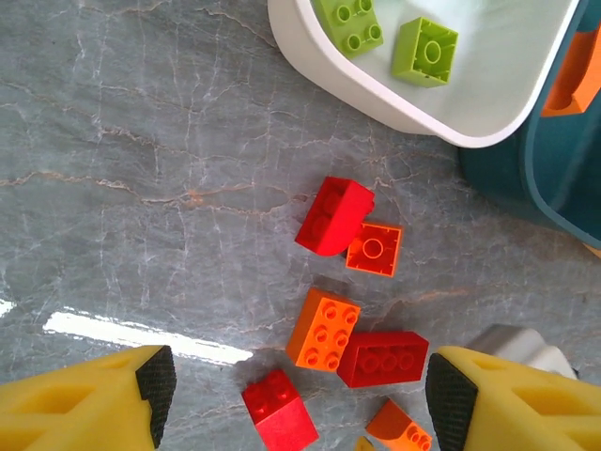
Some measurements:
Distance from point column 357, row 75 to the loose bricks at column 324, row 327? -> I'd say 0.151 m.
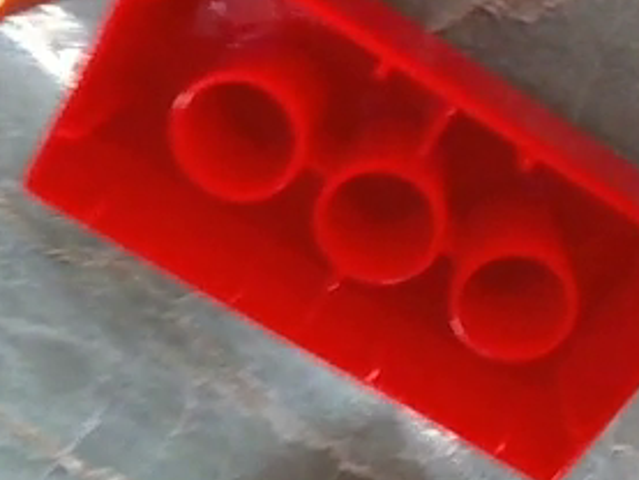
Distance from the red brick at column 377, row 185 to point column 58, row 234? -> I'd say 0.047 m.
